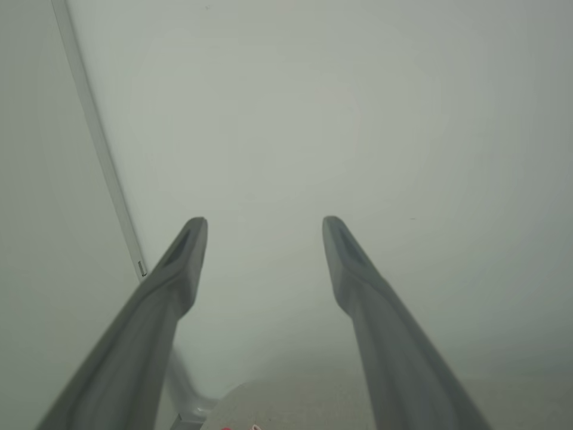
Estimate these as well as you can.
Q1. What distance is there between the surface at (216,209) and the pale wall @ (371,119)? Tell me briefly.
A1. The 3D distance between the surface at (216,209) and the pale wall @ (371,119) comes to 32.1 cm.

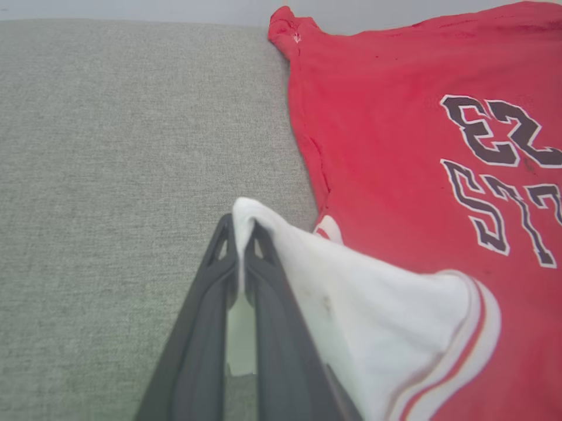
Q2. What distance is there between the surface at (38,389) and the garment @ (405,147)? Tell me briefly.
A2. The 3D distance between the surface at (38,389) and the garment @ (405,147) comes to 25.0 cm.

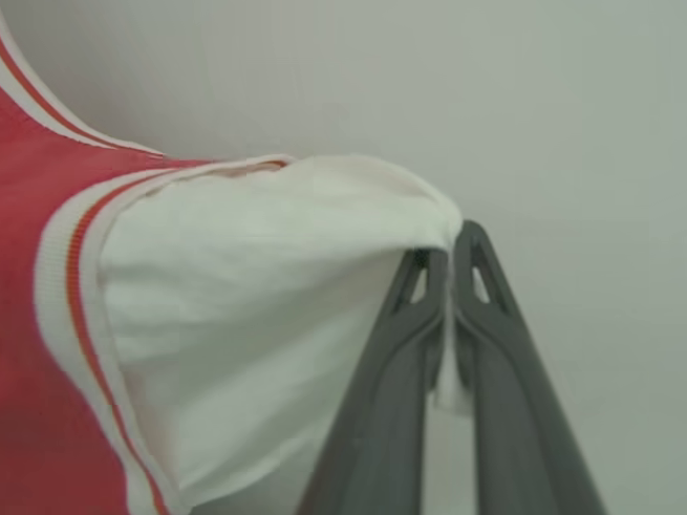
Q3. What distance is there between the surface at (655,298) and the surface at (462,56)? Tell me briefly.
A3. The 3D distance between the surface at (655,298) and the surface at (462,56) comes to 17.0 cm.

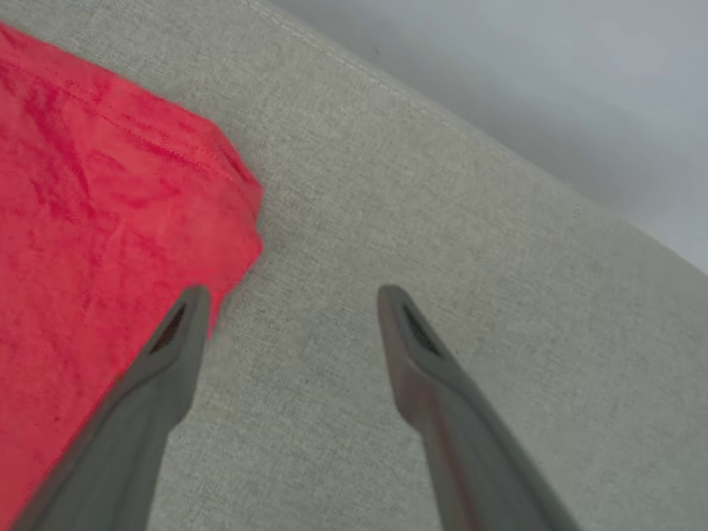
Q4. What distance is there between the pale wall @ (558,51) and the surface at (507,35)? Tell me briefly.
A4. The 3D distance between the pale wall @ (558,51) and the surface at (507,35) comes to 3.9 cm.

